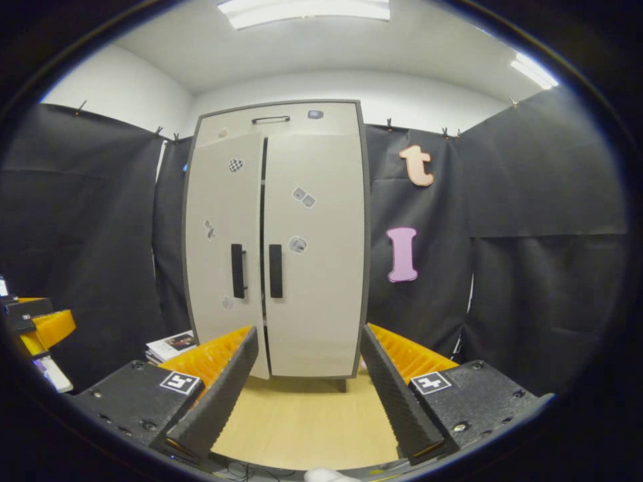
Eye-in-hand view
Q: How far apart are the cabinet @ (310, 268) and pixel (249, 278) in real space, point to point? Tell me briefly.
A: Approximately 16.1 centimeters.
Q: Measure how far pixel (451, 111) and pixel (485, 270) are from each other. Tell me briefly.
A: Somewhere around 130.3 centimeters.
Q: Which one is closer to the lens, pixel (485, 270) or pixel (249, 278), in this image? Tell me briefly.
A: Pixel (249, 278), it seems.
